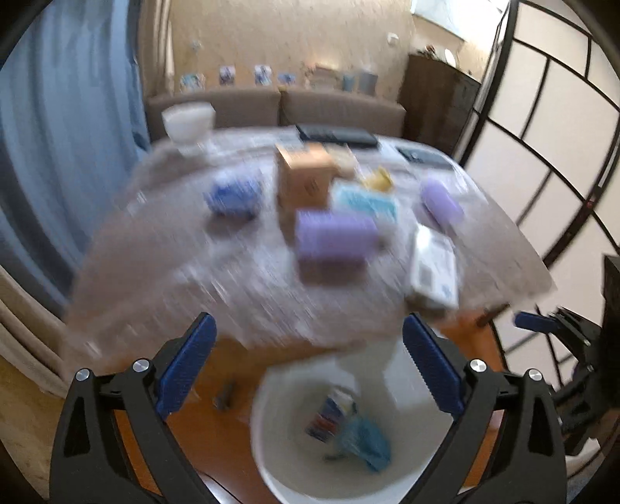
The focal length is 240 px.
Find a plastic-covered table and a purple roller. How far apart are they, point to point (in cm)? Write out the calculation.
Plastic-covered table: at (194, 271), depth ≈ 19.2 cm
Purple roller: at (333, 237), depth ≈ 20.1 cm
Offset across the image ≈ 12.5 cm
Depth offset = 20.1 - 19.2 = 0.9 cm
Distance = sqrt(offset across the image^2 + depth offset^2) = sqrt(12.5^2 + 0.9^2) = 12.5 cm
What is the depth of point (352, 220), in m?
0.213
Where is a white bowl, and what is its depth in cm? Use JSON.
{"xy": [188, 122], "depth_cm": 28.7}
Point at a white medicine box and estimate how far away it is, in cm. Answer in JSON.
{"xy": [434, 268], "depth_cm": 21.1}
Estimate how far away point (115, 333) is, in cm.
13.7
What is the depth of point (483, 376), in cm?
5.7
